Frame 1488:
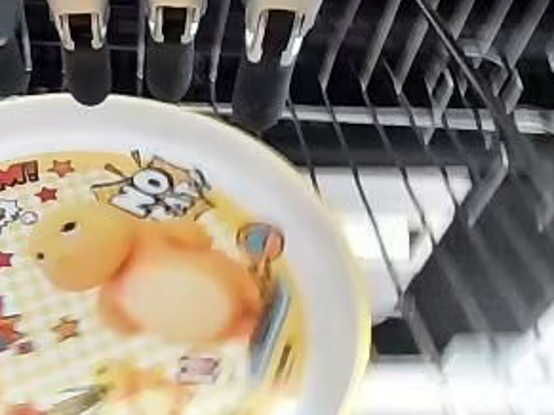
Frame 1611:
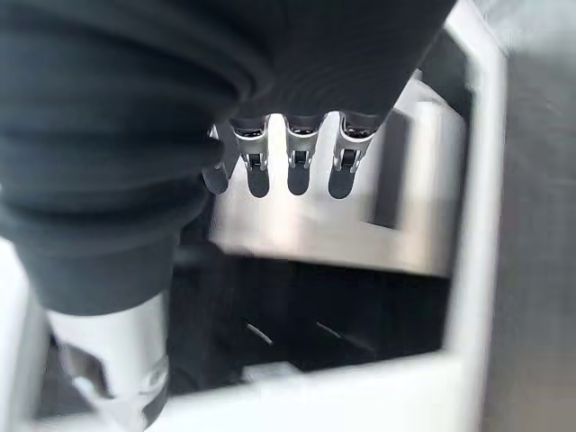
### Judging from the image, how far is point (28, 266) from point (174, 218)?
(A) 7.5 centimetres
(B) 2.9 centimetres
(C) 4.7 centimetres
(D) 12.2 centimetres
(B)

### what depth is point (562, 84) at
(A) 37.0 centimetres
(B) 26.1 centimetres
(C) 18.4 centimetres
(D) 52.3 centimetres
(D)

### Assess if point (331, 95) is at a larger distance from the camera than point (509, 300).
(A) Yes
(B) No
(B)

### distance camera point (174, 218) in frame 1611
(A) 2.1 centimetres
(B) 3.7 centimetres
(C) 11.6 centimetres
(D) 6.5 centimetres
(D)

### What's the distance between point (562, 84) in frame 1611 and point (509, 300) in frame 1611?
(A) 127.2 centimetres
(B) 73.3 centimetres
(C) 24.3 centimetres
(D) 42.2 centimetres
(D)

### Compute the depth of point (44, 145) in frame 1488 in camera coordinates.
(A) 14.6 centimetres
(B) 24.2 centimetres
(B)

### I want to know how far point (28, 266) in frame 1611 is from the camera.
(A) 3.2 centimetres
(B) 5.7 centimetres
(B)

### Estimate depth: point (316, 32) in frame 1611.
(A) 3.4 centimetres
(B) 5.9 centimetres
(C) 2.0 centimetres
(B)

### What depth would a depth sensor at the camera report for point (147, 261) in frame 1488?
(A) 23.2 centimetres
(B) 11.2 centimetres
(A)

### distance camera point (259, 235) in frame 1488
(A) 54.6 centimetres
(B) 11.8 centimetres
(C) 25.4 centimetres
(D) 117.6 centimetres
(C)

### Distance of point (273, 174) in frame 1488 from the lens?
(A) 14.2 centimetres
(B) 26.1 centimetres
(B)

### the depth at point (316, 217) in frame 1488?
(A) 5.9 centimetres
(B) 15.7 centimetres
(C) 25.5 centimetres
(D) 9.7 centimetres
(C)

